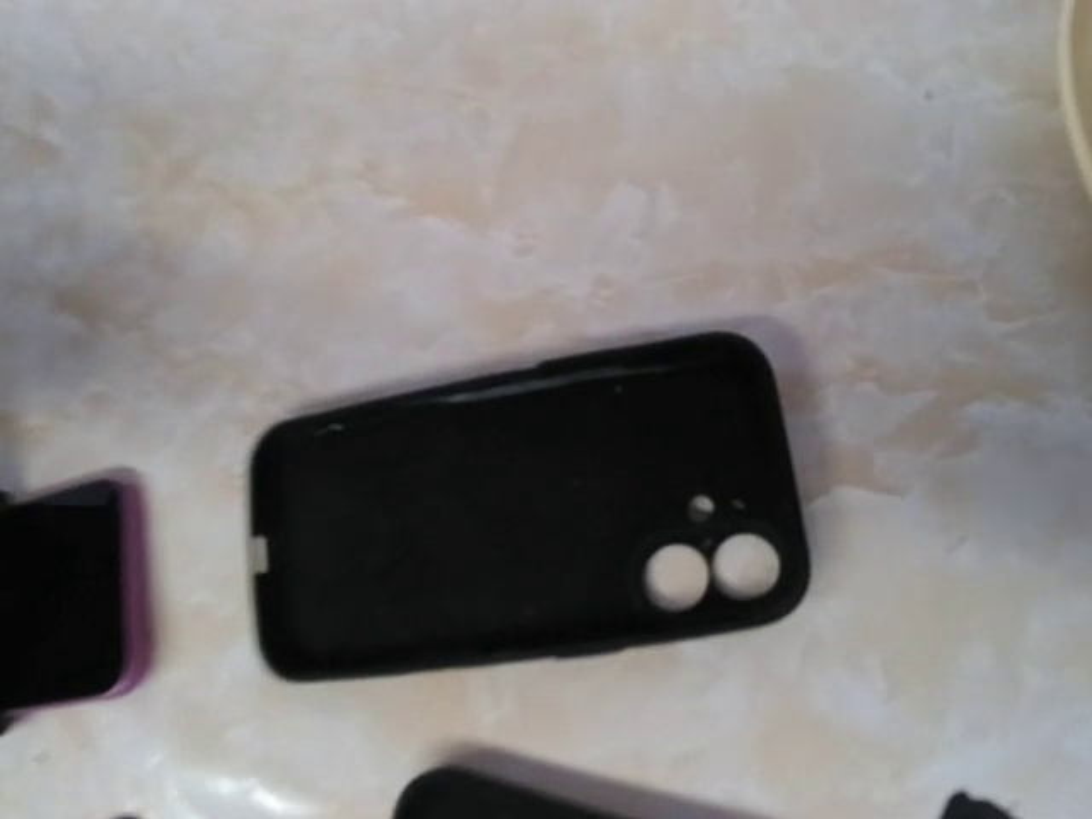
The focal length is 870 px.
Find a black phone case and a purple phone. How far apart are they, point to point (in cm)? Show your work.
Black phone case: pixel (471, 521), depth ~ 23.5 cm
Purple phone: pixel (74, 589), depth ~ 26.2 cm
Offset across the image ~ 13.7 cm
Depth offset = 26.2 - 23.5 = 2.7 cm
Distance = sqrt(offset across the image**2 + depth offset**2) = sqrt(13.7**2 + 2.7**2) = 14.0 cm
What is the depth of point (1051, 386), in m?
0.206
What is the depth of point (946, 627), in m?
0.199
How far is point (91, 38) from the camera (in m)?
0.338
